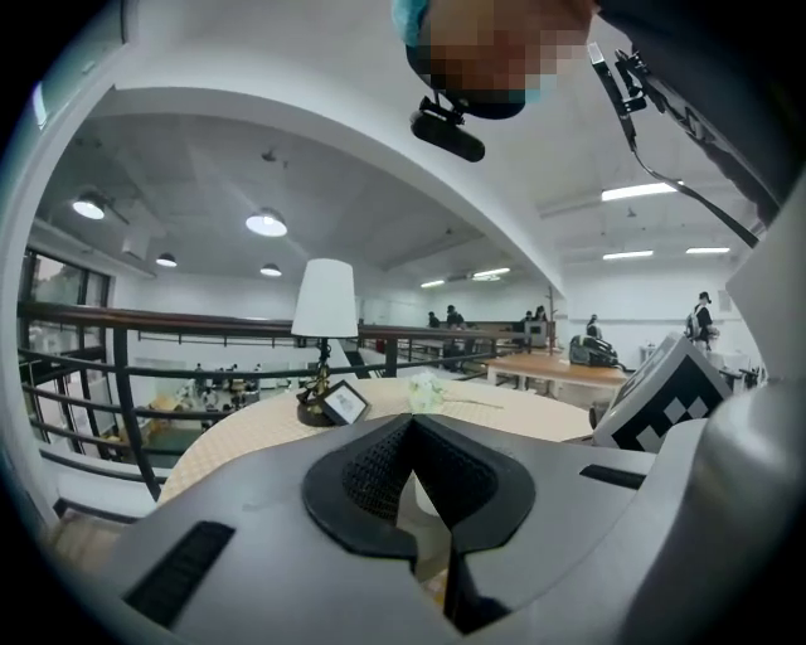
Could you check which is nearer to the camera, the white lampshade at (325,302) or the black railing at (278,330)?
The white lampshade.
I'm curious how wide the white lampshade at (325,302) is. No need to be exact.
12 cm.
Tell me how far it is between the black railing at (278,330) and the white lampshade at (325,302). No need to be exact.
48 cm.
